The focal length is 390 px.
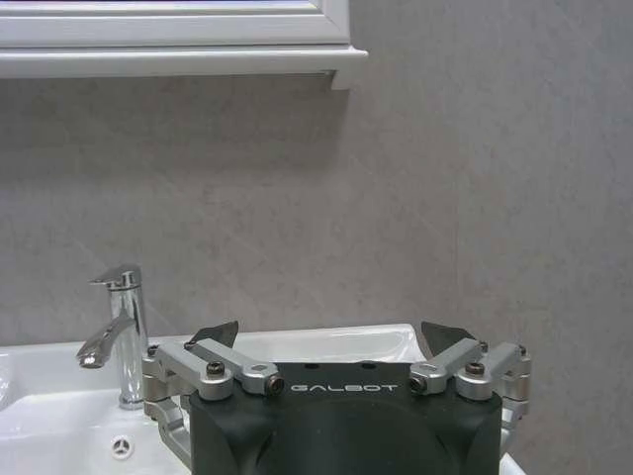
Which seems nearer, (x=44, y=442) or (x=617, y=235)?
(x=44, y=442)

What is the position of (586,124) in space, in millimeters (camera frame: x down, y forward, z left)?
(-184, 606, -436)

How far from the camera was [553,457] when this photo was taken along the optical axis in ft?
2.16

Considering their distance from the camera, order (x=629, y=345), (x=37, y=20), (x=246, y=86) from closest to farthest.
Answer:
(x=37, y=20) < (x=246, y=86) < (x=629, y=345)

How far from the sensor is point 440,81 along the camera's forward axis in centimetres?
58.4

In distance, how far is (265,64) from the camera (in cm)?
46.2

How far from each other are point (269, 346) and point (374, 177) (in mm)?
301

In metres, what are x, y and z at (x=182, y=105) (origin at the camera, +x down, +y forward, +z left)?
(-0.196, 0.561, 0.187)

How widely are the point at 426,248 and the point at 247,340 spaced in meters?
0.31

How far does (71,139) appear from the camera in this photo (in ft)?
1.82

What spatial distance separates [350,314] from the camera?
2.001ft

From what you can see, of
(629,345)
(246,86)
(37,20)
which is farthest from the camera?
(629,345)

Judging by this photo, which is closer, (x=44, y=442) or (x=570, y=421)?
(x=44, y=442)

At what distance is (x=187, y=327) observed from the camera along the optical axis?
595 millimetres

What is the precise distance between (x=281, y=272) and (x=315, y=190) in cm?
13.6

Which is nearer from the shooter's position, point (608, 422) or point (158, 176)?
point (158, 176)

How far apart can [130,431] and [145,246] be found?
0.823 feet

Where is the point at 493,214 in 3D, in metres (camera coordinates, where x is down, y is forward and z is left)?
(-0.041, 0.610, -0.289)

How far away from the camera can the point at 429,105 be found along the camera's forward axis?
58.6cm

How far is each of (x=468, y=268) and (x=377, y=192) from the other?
7.58 inches

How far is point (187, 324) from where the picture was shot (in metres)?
0.59

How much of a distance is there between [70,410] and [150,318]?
0.15 metres

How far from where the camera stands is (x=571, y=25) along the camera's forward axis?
1.934 ft
